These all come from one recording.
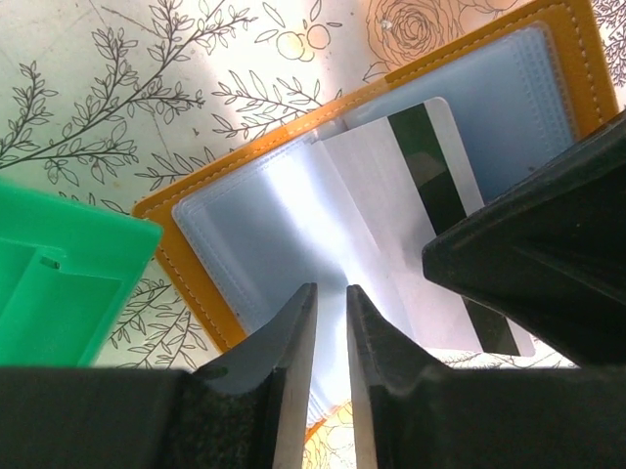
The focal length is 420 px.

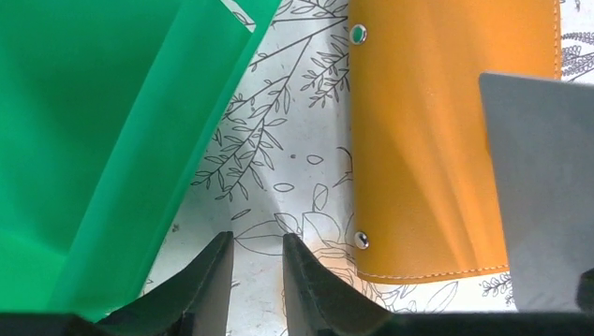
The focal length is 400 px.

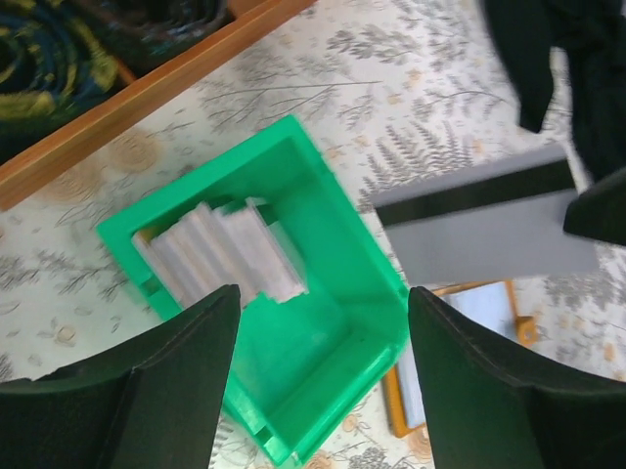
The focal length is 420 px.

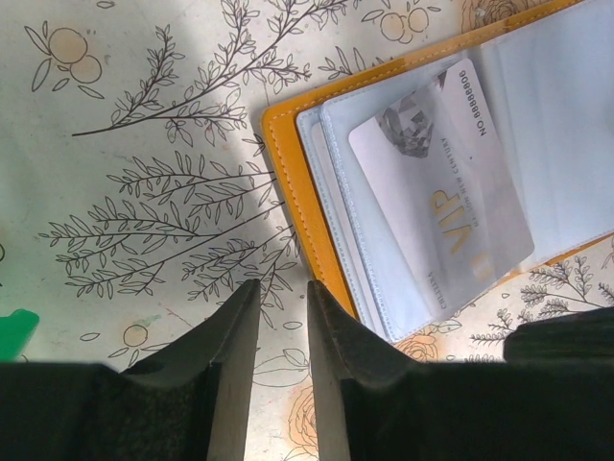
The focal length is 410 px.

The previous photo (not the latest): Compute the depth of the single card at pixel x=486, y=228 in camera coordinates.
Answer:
164 mm
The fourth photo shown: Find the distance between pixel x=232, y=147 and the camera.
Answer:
137 mm
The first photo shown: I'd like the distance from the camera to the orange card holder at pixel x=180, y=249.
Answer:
131 mm
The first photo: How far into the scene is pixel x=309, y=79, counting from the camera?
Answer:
146 mm
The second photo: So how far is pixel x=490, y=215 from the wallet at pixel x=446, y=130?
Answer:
37 mm
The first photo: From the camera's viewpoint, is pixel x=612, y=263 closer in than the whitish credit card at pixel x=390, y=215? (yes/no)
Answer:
yes
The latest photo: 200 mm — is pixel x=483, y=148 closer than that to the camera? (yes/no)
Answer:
yes
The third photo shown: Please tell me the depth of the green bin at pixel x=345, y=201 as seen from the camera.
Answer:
245 mm
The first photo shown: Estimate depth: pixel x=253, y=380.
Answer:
69 mm
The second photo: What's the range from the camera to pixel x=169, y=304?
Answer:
78 mm
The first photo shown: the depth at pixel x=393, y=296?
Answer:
158 mm
